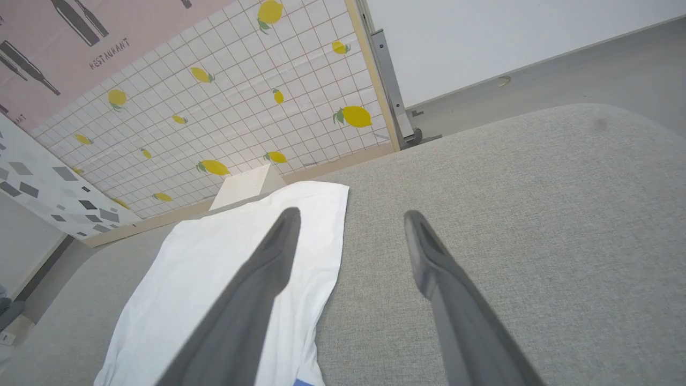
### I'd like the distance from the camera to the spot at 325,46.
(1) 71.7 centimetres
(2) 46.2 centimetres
(1) 71.7 centimetres

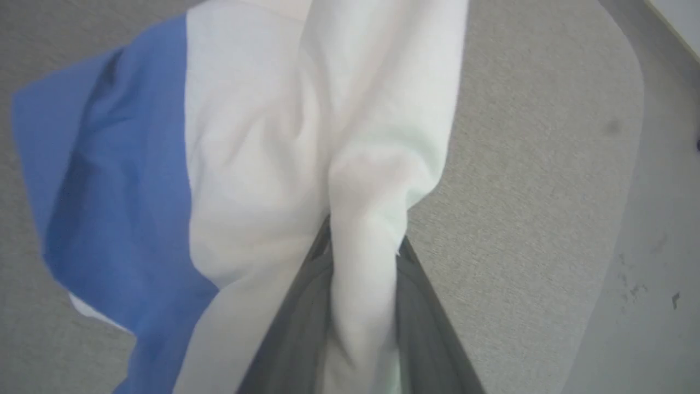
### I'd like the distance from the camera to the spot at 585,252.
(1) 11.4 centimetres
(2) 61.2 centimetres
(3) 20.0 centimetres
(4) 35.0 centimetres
(3) 20.0 centimetres

